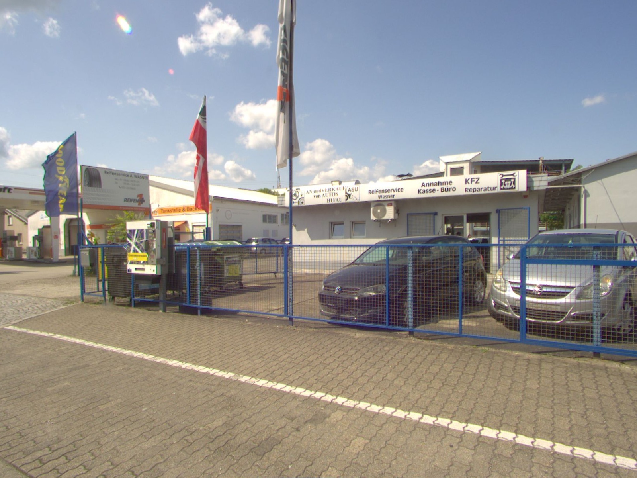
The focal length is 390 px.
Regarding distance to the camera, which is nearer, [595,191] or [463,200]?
[463,200]

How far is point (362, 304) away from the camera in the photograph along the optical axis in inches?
224

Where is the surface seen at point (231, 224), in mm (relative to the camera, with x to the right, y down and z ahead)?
(-7093, -1143, 31650)

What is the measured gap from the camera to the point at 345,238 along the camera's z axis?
16152 millimetres

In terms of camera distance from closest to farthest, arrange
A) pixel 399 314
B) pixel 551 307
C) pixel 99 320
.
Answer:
pixel 551 307
pixel 399 314
pixel 99 320

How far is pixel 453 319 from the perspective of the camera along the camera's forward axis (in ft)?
22.2

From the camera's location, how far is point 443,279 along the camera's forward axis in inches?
202

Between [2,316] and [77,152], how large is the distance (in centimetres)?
1153

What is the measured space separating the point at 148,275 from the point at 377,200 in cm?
925

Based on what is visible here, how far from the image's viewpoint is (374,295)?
226 inches

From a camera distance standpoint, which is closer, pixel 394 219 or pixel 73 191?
pixel 394 219

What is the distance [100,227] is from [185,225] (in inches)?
465

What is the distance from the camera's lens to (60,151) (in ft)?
54.5

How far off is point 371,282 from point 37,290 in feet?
36.5

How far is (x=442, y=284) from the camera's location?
5.03 metres

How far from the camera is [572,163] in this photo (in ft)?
225

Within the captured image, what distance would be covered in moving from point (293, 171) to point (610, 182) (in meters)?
29.8

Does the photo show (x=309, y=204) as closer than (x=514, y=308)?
No

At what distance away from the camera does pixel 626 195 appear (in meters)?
27.3

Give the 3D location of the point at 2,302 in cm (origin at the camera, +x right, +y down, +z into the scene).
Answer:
(-767, 147, 919)

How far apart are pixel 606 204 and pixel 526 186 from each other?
811 inches

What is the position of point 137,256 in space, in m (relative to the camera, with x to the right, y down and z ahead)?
(-3.61, 0.33, 7.68)

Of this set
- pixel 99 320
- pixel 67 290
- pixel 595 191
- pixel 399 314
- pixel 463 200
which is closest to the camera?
pixel 399 314
